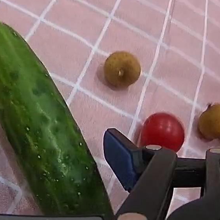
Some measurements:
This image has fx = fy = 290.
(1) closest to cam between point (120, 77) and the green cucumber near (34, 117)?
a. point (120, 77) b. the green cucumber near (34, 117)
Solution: b
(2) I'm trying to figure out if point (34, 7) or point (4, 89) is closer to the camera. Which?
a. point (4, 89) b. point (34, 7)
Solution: a
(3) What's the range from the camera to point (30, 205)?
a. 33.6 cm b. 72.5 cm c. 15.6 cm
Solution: c
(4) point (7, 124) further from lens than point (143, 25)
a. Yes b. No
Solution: b
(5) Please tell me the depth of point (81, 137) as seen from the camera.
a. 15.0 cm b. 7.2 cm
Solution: a
